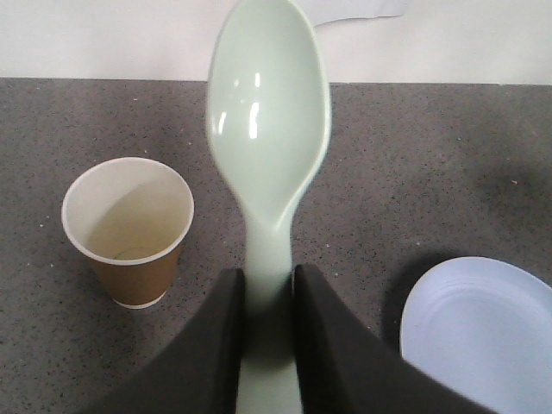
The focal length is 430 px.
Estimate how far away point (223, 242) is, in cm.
44.5
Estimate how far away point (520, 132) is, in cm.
64.2
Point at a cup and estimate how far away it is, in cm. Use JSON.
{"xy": [127, 210], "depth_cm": 36.4}
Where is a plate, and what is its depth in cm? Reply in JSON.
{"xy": [476, 325], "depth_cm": 43.5}
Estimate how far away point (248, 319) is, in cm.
10.7
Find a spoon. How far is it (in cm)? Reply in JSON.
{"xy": [269, 107], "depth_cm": 13.3}
